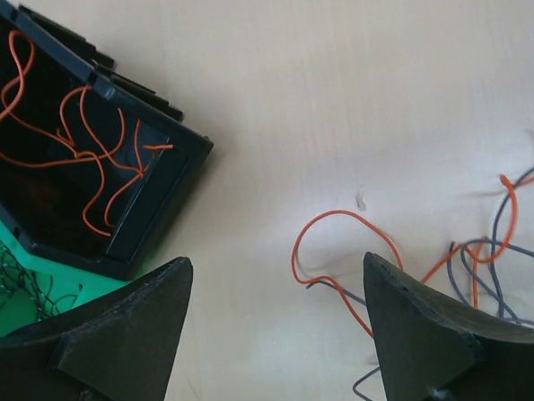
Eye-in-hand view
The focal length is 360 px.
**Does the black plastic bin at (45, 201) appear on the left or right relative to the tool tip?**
left

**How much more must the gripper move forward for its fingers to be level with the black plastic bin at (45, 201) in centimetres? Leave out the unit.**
10.5

